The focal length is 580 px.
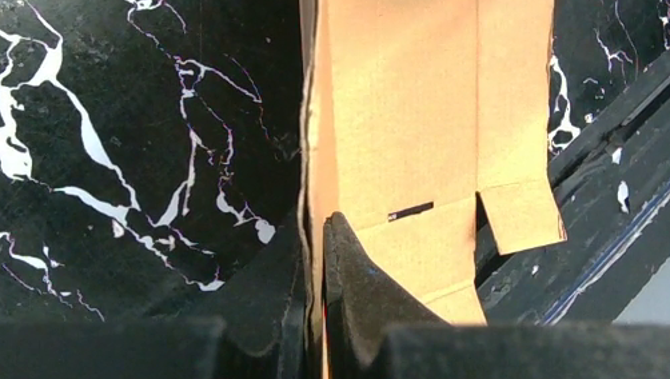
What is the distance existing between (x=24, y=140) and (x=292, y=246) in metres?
0.14

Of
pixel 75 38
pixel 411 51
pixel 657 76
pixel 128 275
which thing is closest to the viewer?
pixel 75 38

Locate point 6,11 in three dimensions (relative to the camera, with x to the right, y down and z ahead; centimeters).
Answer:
(-11.4, -6.2, 19.3)

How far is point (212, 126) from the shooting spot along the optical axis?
0.795 ft

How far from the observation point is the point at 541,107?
1.091ft

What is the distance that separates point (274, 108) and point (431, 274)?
0.14 m

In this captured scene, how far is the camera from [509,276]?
0.37 m

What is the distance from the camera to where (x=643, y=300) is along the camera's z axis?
44.9 centimetres

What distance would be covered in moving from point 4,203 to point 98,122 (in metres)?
0.04

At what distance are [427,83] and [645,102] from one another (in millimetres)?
194

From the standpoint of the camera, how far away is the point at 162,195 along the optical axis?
239 millimetres

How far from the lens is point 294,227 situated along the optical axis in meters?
0.13

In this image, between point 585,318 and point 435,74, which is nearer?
point 435,74

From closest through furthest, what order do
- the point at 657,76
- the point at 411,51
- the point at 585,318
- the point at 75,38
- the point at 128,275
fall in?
the point at 75,38
the point at 128,275
the point at 411,51
the point at 657,76
the point at 585,318

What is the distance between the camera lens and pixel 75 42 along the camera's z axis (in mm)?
207

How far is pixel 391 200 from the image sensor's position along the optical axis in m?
0.30

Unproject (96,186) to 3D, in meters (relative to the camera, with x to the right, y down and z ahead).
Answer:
(-0.094, -0.001, 0.225)

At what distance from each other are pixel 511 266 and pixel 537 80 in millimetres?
118

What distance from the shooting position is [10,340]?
0.109ft

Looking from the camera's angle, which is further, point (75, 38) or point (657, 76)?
point (657, 76)

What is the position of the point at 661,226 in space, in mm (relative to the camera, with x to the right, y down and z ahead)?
(244, 27, 435)

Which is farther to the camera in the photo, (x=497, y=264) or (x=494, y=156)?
(x=497, y=264)

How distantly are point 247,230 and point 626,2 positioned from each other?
0.897ft
